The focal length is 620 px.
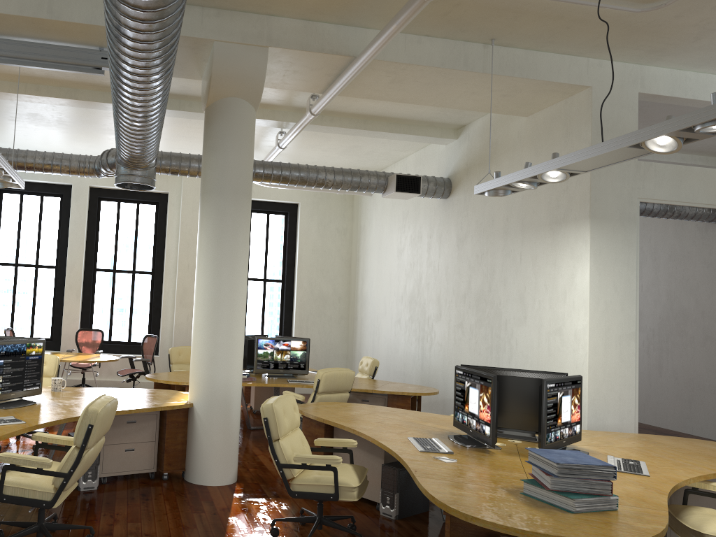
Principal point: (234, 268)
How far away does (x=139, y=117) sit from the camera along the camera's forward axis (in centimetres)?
557

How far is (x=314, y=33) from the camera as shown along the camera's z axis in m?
5.91

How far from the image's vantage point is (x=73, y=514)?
4813 mm

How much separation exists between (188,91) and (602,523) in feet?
21.7

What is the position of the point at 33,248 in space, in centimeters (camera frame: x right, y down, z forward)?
(-579, -57, 1786)

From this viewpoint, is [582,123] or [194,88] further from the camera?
[194,88]

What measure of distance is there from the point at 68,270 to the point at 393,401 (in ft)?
22.9

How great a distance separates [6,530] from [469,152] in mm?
7378

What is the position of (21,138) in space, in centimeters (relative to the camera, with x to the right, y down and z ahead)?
(-372, -228, 1084)

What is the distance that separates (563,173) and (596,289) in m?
1.88

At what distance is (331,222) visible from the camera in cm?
1308

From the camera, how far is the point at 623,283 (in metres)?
6.31

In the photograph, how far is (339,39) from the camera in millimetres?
5953

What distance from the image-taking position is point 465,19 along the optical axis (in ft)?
18.8

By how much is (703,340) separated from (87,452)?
10.6 metres

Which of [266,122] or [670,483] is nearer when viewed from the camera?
[670,483]

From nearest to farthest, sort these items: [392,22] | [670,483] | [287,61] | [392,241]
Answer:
[670,483] < [392,22] < [287,61] < [392,241]

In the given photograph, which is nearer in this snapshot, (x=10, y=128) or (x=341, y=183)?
(x=341, y=183)

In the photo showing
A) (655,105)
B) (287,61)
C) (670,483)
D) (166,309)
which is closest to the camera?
(670,483)

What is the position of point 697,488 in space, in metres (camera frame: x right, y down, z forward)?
(3.10, 1.47, 4.15)

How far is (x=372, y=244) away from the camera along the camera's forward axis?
1199 centimetres

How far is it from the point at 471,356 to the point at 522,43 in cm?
404

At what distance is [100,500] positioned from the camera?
17.1 feet
